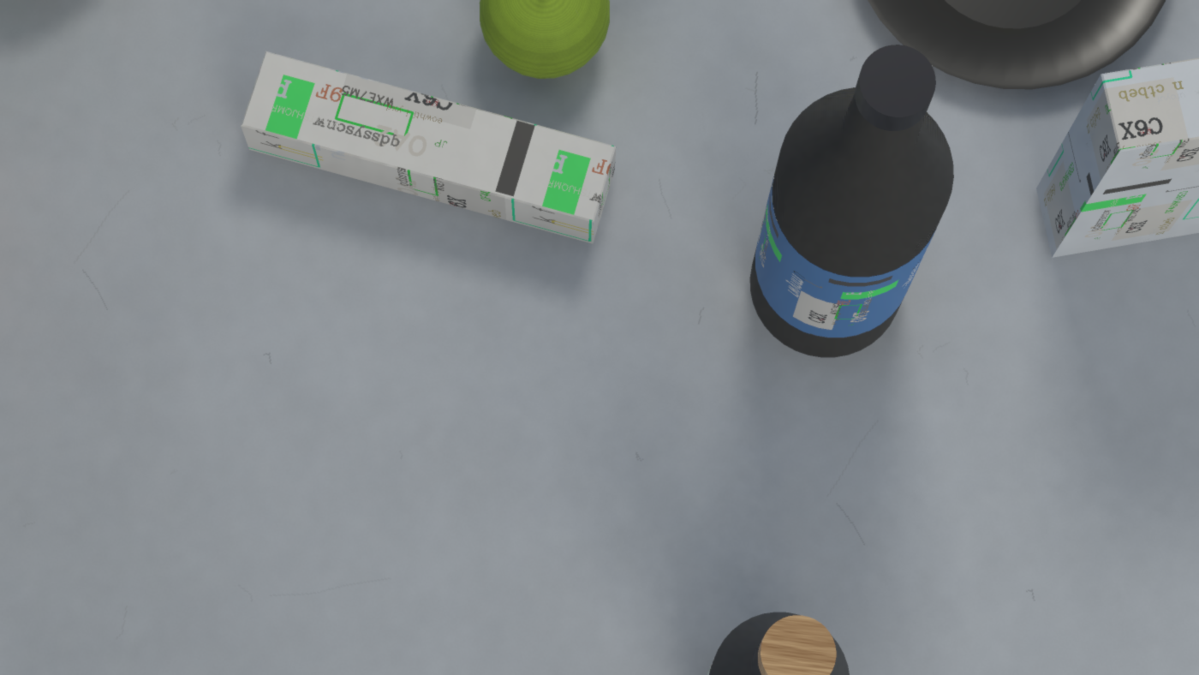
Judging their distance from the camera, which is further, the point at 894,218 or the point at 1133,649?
the point at 1133,649

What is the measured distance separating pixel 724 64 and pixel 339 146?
7.99 inches

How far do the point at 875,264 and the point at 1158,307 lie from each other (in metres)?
0.235

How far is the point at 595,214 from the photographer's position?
132.0 centimetres

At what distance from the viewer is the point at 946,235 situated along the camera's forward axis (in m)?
1.359

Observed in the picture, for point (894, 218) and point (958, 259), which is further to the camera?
point (958, 259)

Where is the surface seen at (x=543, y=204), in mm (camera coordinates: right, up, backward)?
(-27, 65, -1320)

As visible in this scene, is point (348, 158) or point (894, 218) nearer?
point (894, 218)

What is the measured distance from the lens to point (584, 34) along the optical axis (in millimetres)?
1332

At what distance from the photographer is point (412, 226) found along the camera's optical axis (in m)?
1.357

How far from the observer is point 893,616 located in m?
1.312

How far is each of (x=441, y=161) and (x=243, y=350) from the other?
0.136 metres

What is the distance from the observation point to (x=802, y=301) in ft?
4.134

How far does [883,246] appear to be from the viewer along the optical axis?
115.9 centimetres

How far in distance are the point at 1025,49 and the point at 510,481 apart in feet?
1.118

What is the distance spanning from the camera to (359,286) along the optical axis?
1349 millimetres

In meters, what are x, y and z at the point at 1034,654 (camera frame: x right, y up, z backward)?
(0.210, -0.152, -1.309)

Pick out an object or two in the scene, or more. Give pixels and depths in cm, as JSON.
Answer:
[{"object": "box", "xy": [429, 146], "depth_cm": 132.6}]
